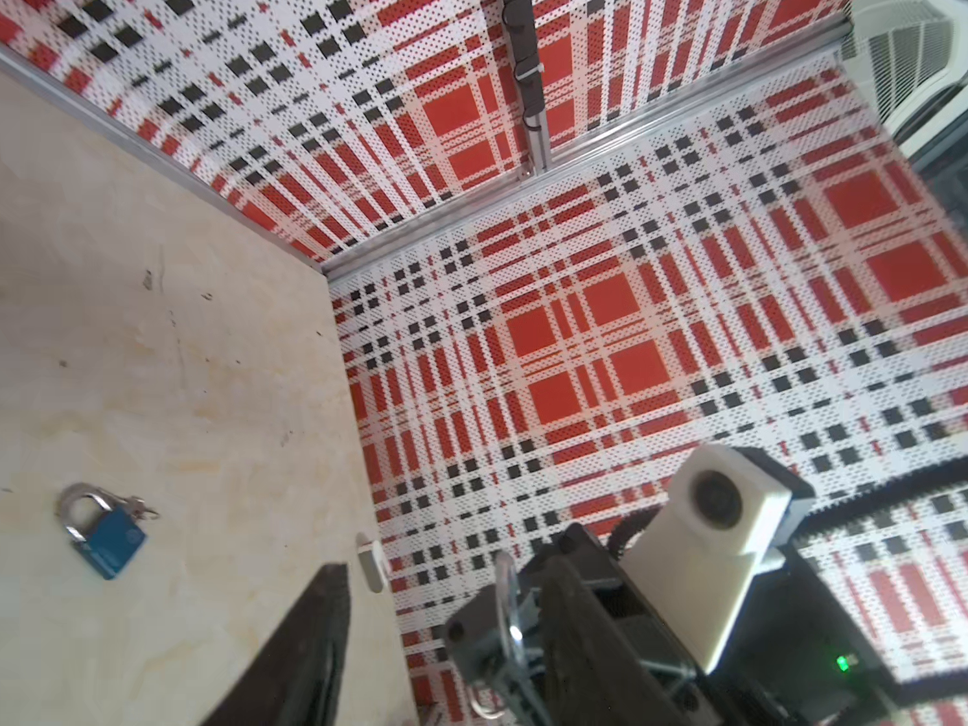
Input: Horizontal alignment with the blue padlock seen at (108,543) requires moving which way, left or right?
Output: left
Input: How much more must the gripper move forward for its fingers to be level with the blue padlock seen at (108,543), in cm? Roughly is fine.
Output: 17 centimetres
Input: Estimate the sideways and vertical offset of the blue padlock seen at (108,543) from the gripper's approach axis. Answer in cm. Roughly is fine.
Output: left by 24 centimetres; down by 18 centimetres
